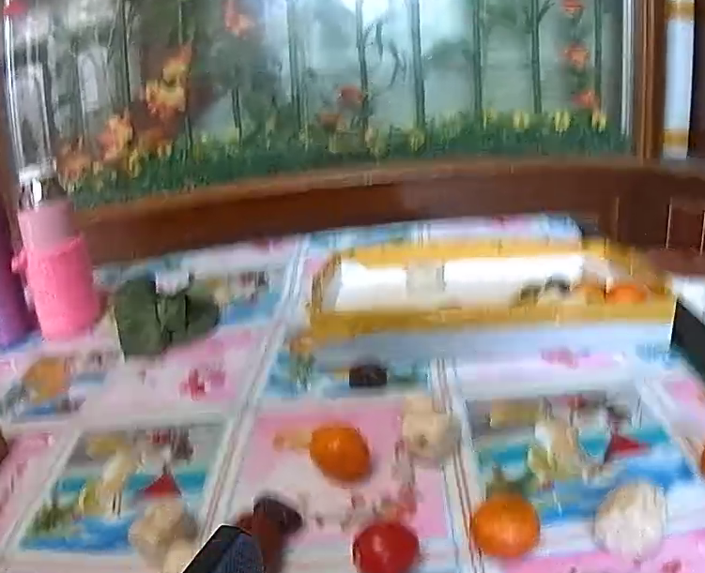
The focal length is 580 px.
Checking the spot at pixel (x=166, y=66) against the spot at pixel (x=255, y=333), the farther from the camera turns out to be the spot at pixel (x=166, y=66).
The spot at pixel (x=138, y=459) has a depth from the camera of 0.37 m.
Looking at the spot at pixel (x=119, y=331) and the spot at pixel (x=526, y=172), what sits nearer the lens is the spot at pixel (x=119, y=331).
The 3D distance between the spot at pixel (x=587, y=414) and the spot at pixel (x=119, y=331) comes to 0.42 m.
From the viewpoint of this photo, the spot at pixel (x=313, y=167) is 1.47 m away.
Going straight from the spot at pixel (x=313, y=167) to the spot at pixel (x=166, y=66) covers 0.49 m.
